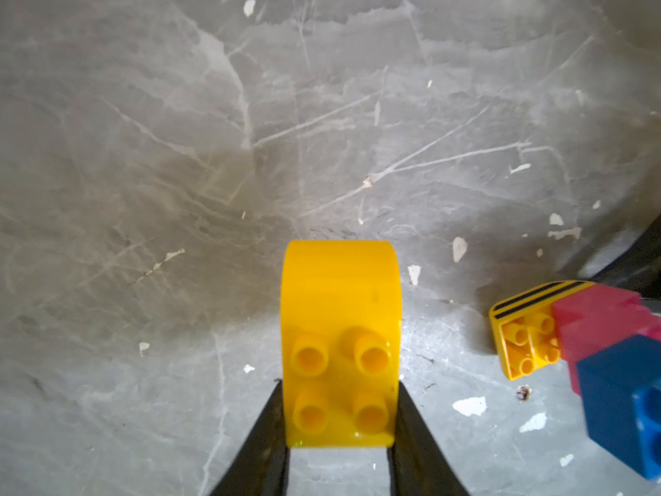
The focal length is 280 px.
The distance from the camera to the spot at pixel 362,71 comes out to fourteen centimetres.
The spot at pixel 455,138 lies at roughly fifteen centimetres from the camera.
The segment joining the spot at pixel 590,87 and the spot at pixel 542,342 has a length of fifteen centimetres.
